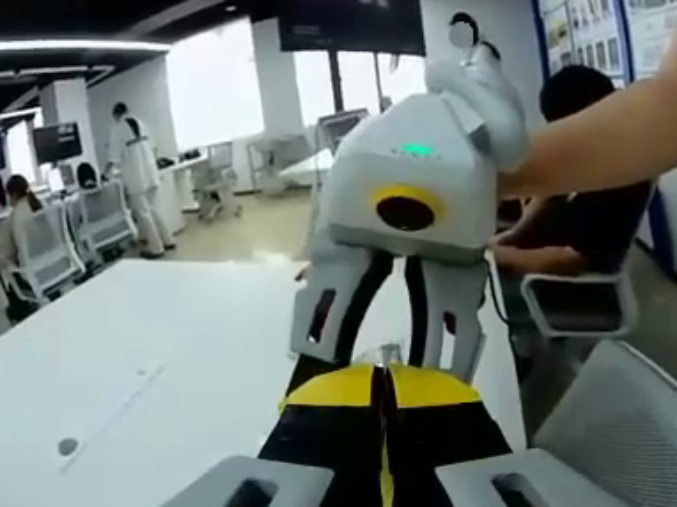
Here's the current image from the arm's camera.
The spot at pixel column 612, row 6 is at a depth of 61.0in.
As the crow flies, the spot at pixel column 475, row 206 to the spot at pixel column 199, row 399 is 20.6in.
The actual distance between the spot at pixel column 121, row 403 and the spot at pixel column 199, row 155 is close to 186.8in.
